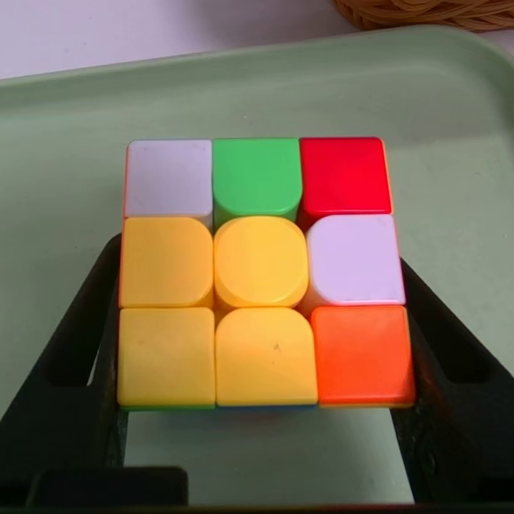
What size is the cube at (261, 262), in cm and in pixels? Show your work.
Real size: about 2.0 cm
Edge pixels: (214, 262), (308, 262)
Size in pixels = 308 - 214 = 94 px
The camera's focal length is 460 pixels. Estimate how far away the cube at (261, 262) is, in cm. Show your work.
Distance = focal length * real size / size in pixels = 460 * 2.0 / 94 = 9.8 cm
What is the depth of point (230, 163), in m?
0.10
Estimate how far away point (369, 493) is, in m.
0.13
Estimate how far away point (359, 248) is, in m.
0.10
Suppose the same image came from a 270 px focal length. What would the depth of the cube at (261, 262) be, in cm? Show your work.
Distance = focal length * real size / size in pixels = 270 * 2.0 / 94 = 5.7 cm
